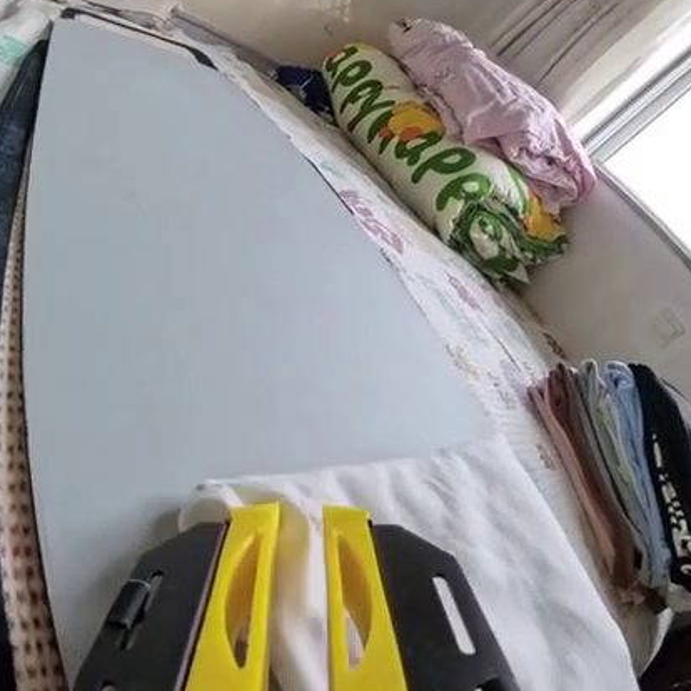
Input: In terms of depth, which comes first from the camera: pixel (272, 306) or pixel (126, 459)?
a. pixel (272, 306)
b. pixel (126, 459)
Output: b
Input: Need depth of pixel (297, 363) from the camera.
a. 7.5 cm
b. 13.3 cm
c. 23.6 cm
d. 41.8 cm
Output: d
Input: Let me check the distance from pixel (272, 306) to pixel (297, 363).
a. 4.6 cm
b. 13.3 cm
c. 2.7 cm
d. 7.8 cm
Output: d
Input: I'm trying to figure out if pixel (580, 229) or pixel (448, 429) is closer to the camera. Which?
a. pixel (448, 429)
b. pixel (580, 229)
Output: a
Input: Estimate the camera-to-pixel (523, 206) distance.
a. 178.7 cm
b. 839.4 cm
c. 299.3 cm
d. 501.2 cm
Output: a
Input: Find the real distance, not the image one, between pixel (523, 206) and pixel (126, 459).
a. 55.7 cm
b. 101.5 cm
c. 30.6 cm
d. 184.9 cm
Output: d
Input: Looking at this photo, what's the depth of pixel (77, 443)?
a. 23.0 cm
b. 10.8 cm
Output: a
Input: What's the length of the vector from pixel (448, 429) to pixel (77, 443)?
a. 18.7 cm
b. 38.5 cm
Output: b
